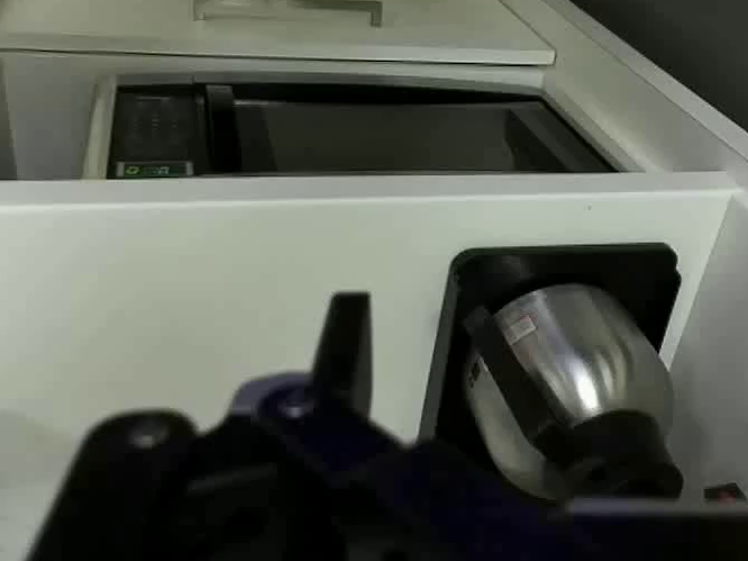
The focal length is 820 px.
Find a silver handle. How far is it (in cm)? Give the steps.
Position in the image: (218, 5)
Opposite edges: (193, 5), (382, 14)
Size in the image = sqrt((382 - 193)**2 + (14 - 5)**2) = 189 px
Real size ~ 24.6 cm
Depth = focal length * real size / size in the image = 820 * 24.6 / 189 = 106.7 cm
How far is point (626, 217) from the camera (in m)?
0.74
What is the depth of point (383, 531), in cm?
9.0
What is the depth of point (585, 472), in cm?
67.5
